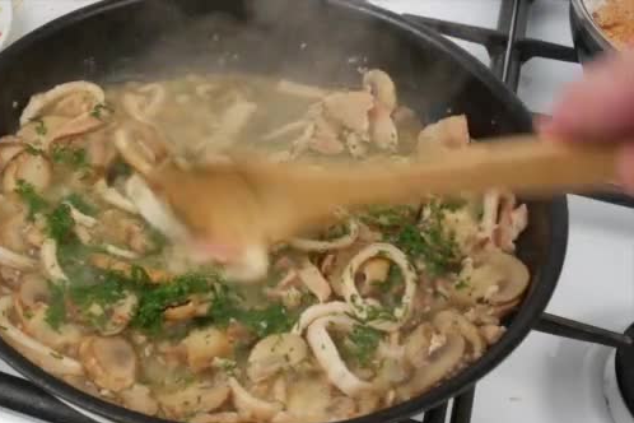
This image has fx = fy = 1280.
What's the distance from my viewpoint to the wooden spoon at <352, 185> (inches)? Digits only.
20.0
